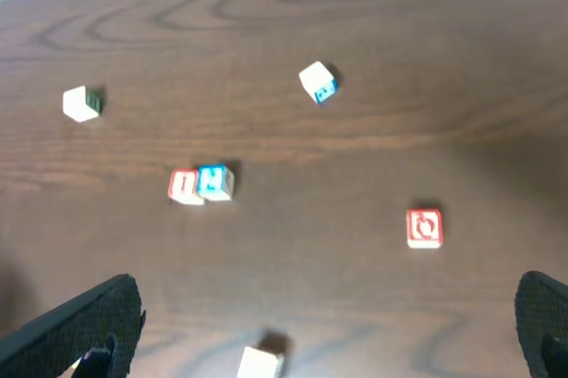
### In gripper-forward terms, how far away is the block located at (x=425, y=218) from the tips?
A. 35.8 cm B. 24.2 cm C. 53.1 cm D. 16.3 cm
B.

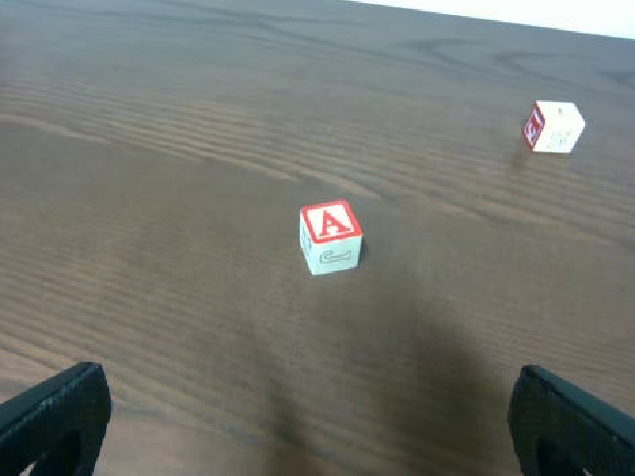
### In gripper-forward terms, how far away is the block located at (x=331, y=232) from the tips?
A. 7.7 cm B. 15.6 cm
B.

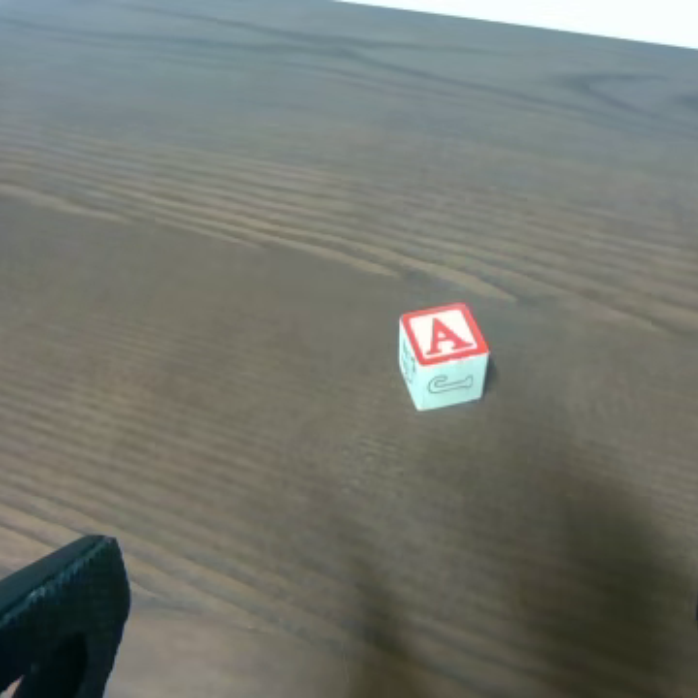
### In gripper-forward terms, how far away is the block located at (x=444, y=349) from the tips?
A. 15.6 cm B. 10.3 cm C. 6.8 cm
A.

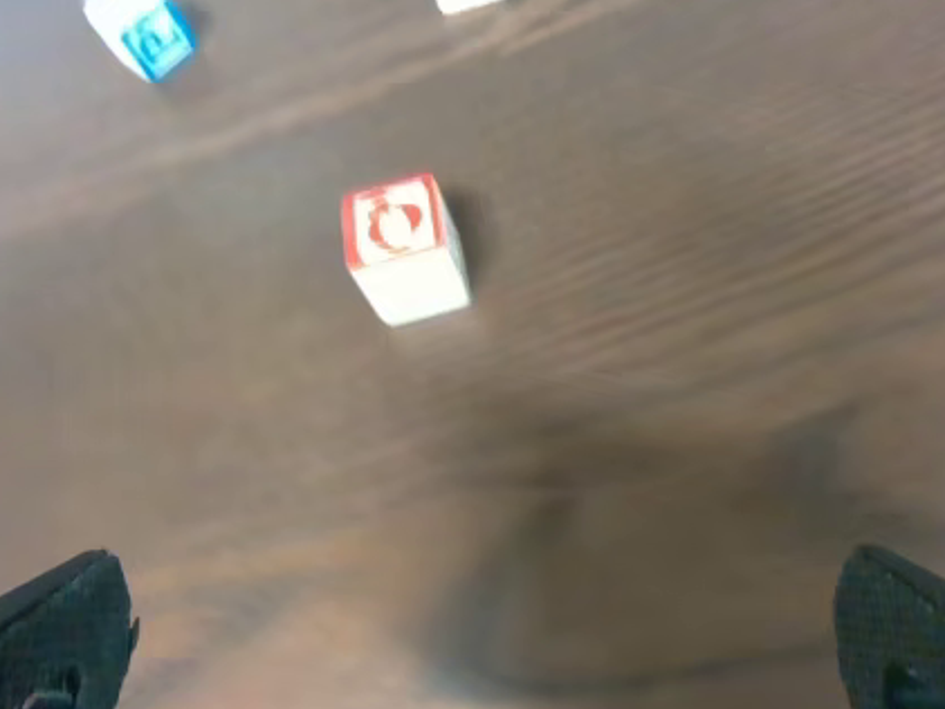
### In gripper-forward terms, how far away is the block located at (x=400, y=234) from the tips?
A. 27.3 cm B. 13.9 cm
B.

